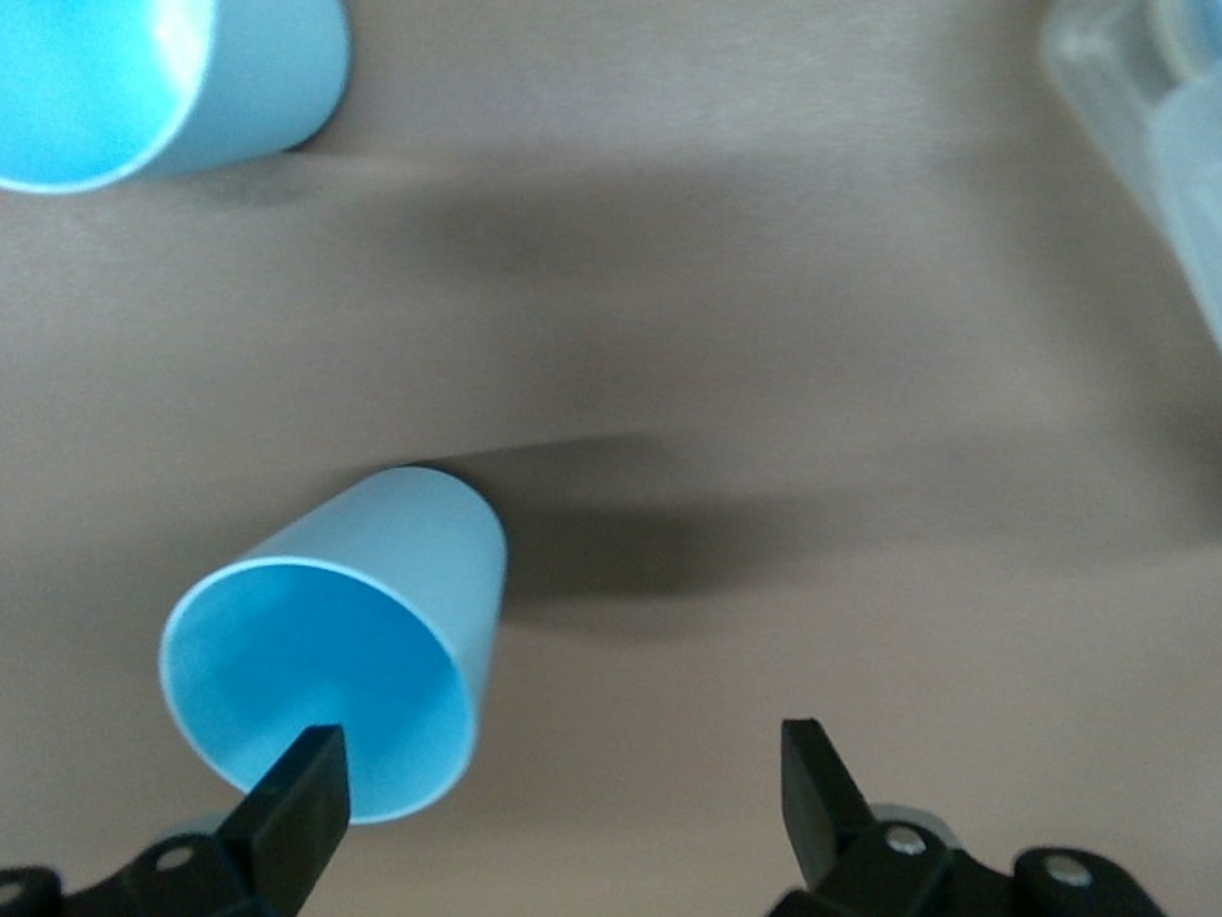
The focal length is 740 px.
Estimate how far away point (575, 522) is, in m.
0.249
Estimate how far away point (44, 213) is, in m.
0.223
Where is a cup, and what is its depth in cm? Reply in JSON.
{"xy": [354, 621], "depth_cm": 23.7}
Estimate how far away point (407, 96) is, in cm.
20.4
